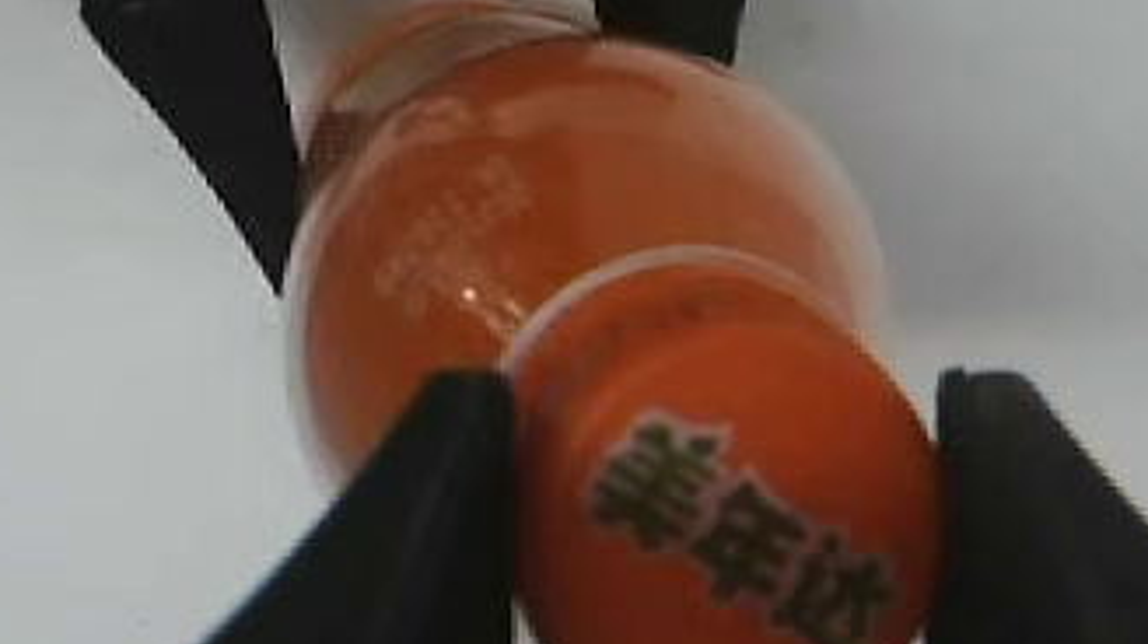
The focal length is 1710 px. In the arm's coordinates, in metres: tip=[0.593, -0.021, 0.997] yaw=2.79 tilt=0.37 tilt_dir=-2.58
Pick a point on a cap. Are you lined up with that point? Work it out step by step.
Cap: at (722, 533)
Going straight down, the gripper lands at: (730, 513)
Error right in the picture ≈ -0.004 m
Error up in the picture ≈ 0.004 m
Picture right, in the arm's axes = (cos(yaw), sin(yaw)) = (cos(2.79), sin(2.79)) = (-0.939, 0.344)
Picture up, in the arm's axes = (-sin(yaw), cos(yaw)) = (-0.344, -0.939)
Move = error right × picture right + error up × picture up = -0.004 × (-0.939, 0.344) + 0.004 × (-0.344, -0.939) = (0.002, -0.005) m
Goal = tip + move = (0.593, -0.021) + (0.002, -0.005) = (0.595, -0.026) m
Distance to move = √(0.002² + (-0.005)²) = 0.005 m
Lined up (within 0.02 m)? 0.005 < 0.02, so yes
